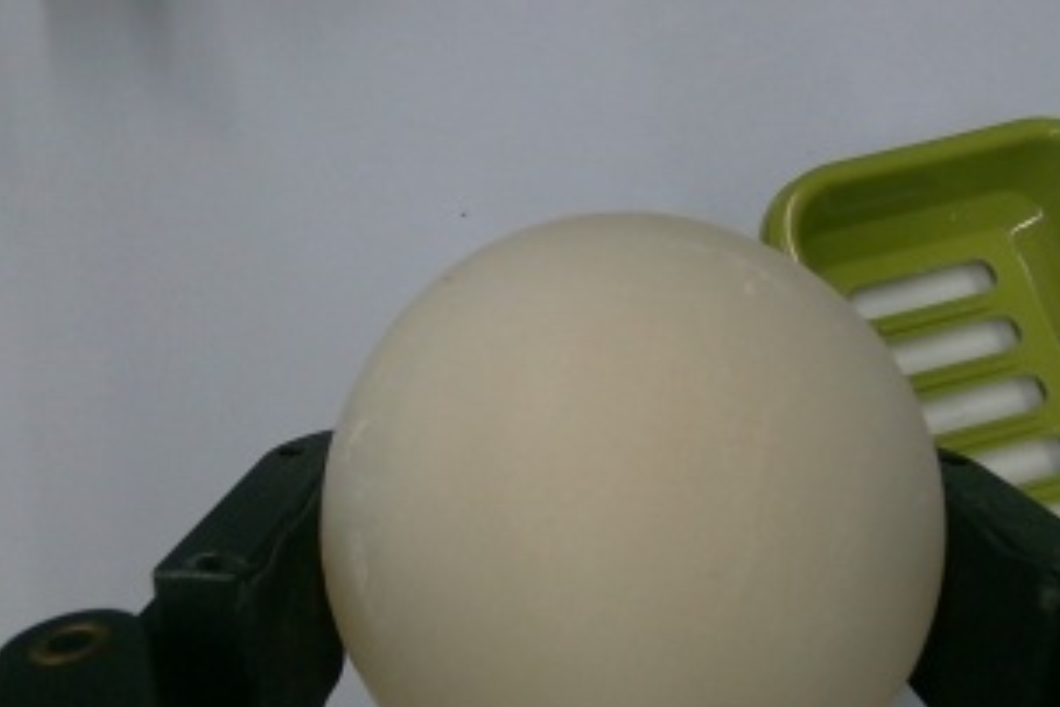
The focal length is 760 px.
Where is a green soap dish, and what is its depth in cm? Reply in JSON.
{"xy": [984, 239], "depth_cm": 21.2}
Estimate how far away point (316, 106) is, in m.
0.246
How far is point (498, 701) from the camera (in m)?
0.067
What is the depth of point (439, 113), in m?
0.243
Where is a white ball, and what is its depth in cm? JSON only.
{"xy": [634, 484], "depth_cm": 6.7}
